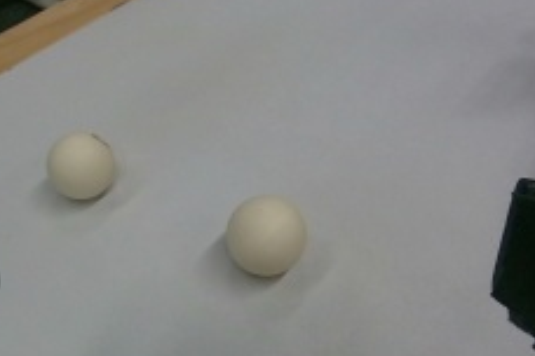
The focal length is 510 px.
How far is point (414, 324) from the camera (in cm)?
23.5
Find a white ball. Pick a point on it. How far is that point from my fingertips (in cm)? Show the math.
Where the fingertips would meet: pixel (243, 205), depth ≈ 11.2 cm
White ball: pixel (268, 228), depth ≈ 23.6 cm
Ahead = object depth - fingertip depth = 23.6 - 11.2 = 12.4 cm
Right of the fingertips ≈ 2.3 cm
Down from the fingertips ≈ 1.8 cm
Distance = √(ahead² + right² + down²) = √(12.4² + 2.3² + 1.8²) = 12.7 cm
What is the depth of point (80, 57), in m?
0.419
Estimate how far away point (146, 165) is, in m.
0.324
